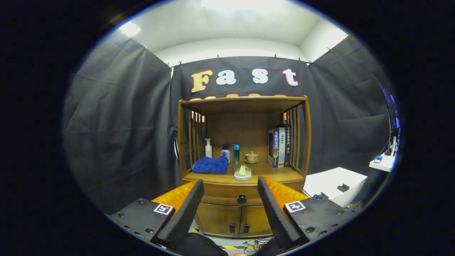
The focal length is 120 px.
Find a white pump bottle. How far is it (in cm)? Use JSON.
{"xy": [208, 148], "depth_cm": 75.7}
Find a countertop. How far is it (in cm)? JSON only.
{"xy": [277, 174], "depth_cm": 50.8}
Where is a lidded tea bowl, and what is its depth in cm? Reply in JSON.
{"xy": [252, 157], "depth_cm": 72.3}
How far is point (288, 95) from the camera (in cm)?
123.7
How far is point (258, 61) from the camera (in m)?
1.331
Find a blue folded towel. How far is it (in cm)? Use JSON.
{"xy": [210, 165], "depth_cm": 54.7}
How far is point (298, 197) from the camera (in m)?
0.080
